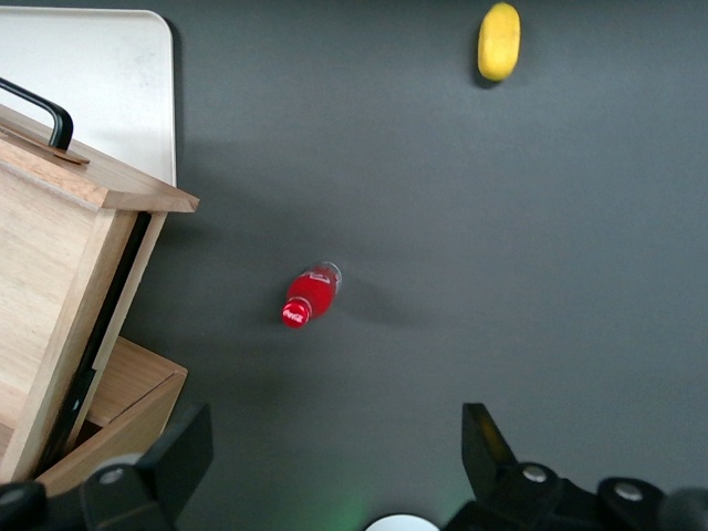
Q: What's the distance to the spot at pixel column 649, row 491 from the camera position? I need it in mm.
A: Around 87 millimeters
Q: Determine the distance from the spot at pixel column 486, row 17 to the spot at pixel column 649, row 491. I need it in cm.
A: Around 52.7 centimeters
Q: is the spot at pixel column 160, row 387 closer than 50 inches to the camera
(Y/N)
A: Y
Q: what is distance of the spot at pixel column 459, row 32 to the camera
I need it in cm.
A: Around 54.0 centimeters
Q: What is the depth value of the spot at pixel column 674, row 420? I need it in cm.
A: Around 62.4 centimeters
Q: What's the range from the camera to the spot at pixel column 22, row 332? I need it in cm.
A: Around 41.3 centimeters
